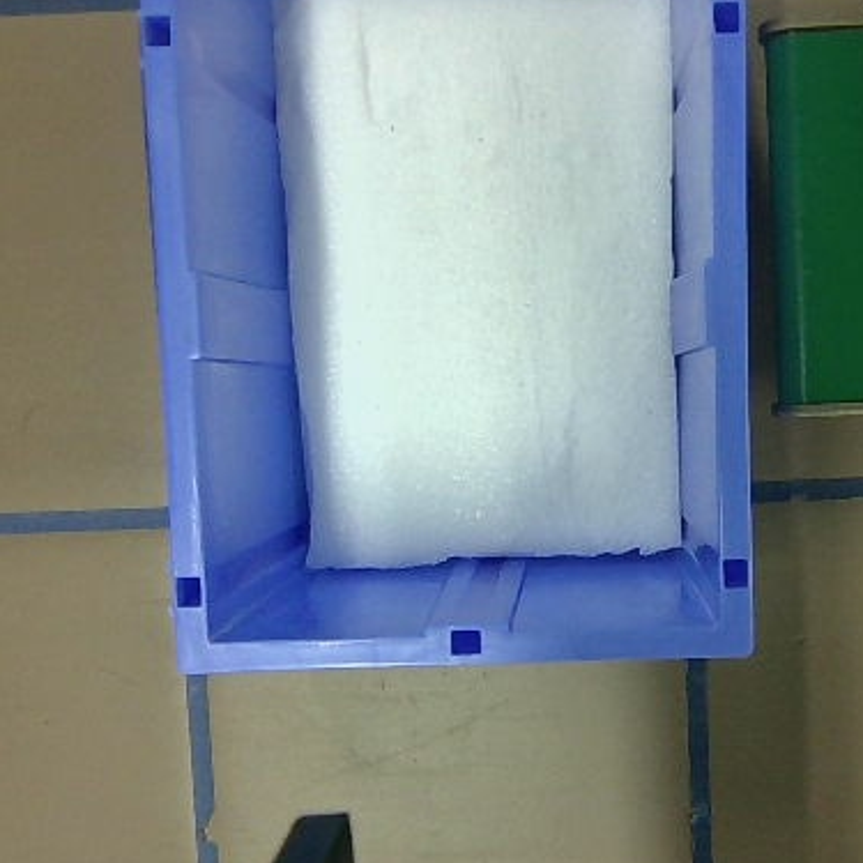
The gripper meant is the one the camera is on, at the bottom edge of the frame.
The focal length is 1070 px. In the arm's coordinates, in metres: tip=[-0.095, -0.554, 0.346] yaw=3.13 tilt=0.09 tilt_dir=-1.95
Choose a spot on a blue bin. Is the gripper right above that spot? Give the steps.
Blue bin: pixel (251, 611)
Spot straight below the gripper: (601, 567)
Error right in the picture ~ -0.135 m
Error up in the picture ~ -0.008 m
Picture right, in the arm's axes = (cos(yaw), sin(yaw)) = (cos(3.13), sin(3.13)) = (-1.000, 0.012)
Picture up, in the arm's axes = (-sin(yaw), cos(yaw)) = (-0.012, -1.000)
Move = error right * picture right + error up * picture up = -0.135 * (-1.000, 0.012) + (-0.008) * (-0.012, -1.000) = (0.135, 0.006) m
Target = tip + move = (-0.095, -0.554) + (0.135, 0.006) = (0.040, -0.548) m
Distance to move = sqrt(0.135**2 + 0.006**2) = 0.135 m
Lined up (within 0.02 m)? 0.135 >= 0.02, so no
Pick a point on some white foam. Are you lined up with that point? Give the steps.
White foam: pixel (477, 164)
Spot straight below the gripper: (601, 567)
Error right in the picture ~ -0.051 m
Error up in the picture ~ 0.176 m
Picture right, in the arm's axes = (cos(yaw), sin(yaw)) = (cos(3.13), sin(3.13)) = (-1.000, 0.012)
Picture up, in the arm's axes = (-sin(yaw), cos(yaw)) = (-0.012, -1.000)
Move = error right * picture right + error up * picture up = -0.051 * (-1.000, 0.012) + 0.176 * (-0.012, -1.000) = (0.049, -0.177) m
Target = tip + move = (-0.095, -0.554) + (0.049, -0.177) = (-0.046, -0.731) m
Distance to move = sqrt(0.049**2 + (-0.177)**2) = 0.184 m
Lined up (within 0.02 m)? 0.184 >= 0.02, so no
